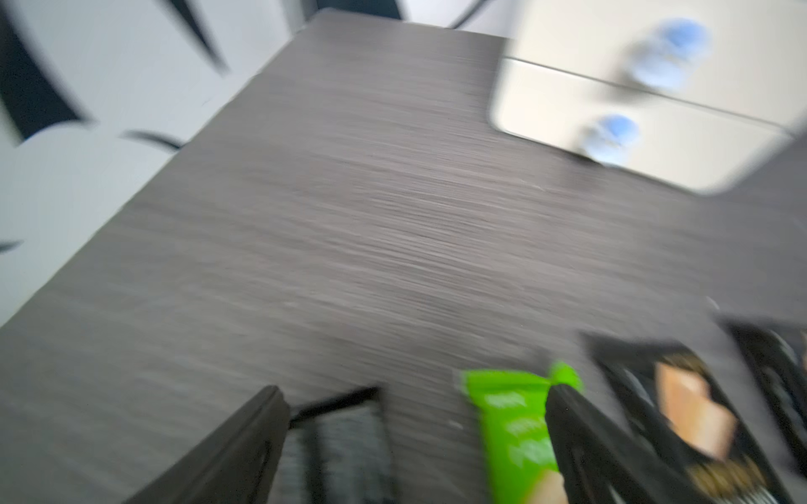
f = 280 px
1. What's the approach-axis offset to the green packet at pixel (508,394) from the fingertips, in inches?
Something like 0.9 in.
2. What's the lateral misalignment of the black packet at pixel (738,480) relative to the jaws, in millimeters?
Should be 134 mm right.
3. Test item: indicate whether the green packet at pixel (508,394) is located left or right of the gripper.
Confirmed: right.
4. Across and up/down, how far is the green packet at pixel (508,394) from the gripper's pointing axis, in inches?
Move 1.8 in right and 1.1 in down.
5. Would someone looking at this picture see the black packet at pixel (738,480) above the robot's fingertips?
No.
